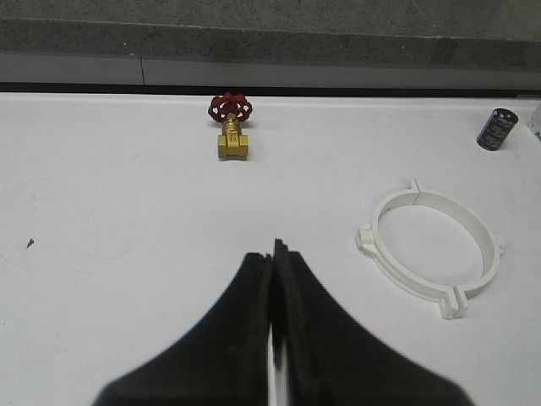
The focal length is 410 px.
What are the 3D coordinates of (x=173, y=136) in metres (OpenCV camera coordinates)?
(-0.115, -0.056, 0.489)

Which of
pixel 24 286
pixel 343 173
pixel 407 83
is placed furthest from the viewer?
pixel 407 83

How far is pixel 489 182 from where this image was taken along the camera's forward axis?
19.20 inches

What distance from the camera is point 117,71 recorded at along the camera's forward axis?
1.686 feet

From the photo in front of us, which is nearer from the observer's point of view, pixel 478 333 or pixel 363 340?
pixel 363 340

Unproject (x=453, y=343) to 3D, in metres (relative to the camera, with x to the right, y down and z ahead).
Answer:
(0.152, 0.133, 0.348)

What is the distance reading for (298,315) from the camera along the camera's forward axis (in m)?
0.084

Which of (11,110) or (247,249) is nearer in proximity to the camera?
(247,249)

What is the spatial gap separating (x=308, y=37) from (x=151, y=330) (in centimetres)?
36.2

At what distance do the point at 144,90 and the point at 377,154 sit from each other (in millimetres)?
308

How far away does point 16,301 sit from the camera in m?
0.337

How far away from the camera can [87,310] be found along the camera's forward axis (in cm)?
33.7

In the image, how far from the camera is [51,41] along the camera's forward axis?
18.45 inches

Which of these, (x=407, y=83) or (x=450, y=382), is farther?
(x=407, y=83)

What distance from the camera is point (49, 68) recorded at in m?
0.502

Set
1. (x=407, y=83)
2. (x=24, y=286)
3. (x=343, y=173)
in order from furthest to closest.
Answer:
(x=407, y=83)
(x=343, y=173)
(x=24, y=286)

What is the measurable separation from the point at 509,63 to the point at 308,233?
1.270ft

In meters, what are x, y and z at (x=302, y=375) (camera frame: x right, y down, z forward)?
(0.005, 0.031, 0.067)

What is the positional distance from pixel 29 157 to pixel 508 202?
1.723 feet

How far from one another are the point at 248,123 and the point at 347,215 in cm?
17.6

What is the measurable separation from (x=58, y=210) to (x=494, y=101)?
584 mm

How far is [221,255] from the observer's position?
1.262 ft

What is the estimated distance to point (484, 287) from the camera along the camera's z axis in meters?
0.388
